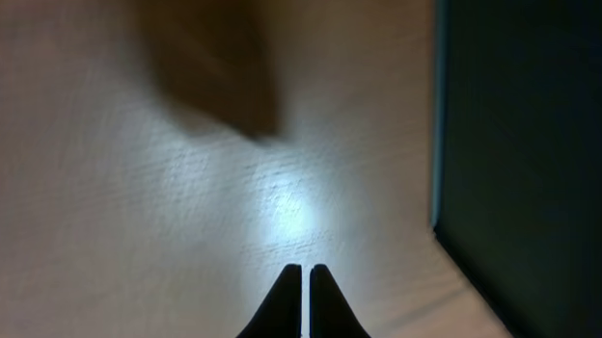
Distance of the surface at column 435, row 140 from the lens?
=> 5.1 inches
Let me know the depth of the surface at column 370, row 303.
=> 7.1 inches
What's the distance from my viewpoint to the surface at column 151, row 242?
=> 5.1 inches
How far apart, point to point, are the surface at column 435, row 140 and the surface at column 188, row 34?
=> 4.0 inches
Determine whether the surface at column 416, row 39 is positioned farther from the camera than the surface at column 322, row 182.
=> Nope
